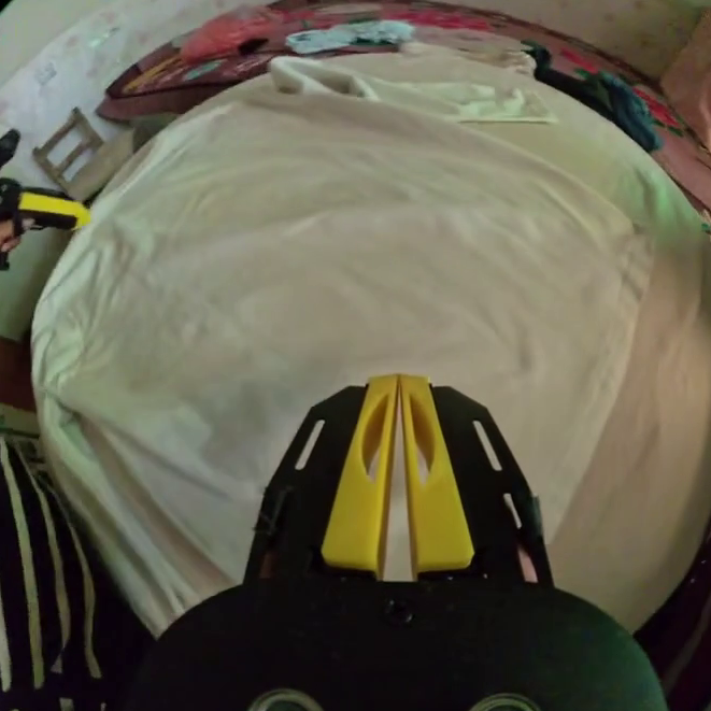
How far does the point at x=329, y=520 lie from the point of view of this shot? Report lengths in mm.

65 mm

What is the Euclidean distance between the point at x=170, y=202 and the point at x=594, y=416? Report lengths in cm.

48.6 cm

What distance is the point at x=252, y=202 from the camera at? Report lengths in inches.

11.2 in

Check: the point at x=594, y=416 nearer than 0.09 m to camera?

no

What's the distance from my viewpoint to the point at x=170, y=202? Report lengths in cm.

31.0 cm

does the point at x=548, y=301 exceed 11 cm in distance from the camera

yes

